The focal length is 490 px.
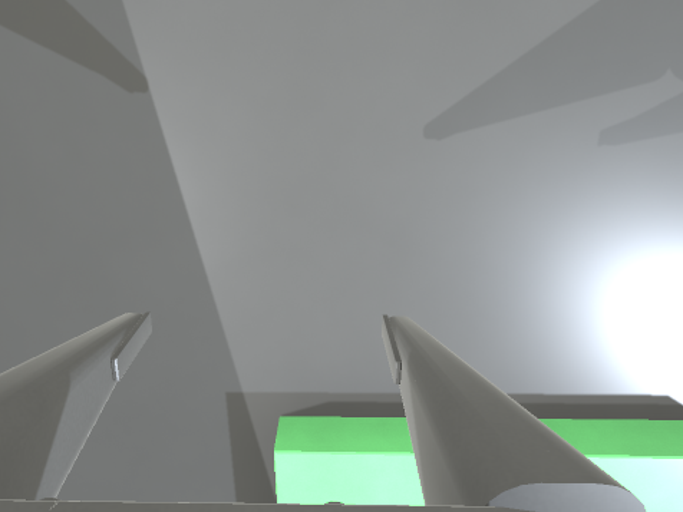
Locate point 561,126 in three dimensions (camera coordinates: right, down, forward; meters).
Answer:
(0.097, -0.058, 0.218)

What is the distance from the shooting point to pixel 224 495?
0.293 meters

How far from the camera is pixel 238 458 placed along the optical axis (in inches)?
11.16

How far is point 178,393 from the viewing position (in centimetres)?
26.8

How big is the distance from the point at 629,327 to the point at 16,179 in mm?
311

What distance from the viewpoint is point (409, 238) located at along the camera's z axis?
9.31 inches

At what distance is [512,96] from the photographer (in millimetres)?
214

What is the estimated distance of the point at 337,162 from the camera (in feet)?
0.732

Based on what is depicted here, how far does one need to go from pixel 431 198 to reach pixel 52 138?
18.0 cm

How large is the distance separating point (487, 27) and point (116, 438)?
28.7cm

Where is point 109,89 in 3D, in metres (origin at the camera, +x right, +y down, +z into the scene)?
(-0.105, -0.075, 0.210)

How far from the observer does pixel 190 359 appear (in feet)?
0.853

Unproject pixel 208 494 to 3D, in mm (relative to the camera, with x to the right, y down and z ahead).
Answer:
(-79, 142, 293)

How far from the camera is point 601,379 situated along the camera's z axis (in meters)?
0.265

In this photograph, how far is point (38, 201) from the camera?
8.99 inches
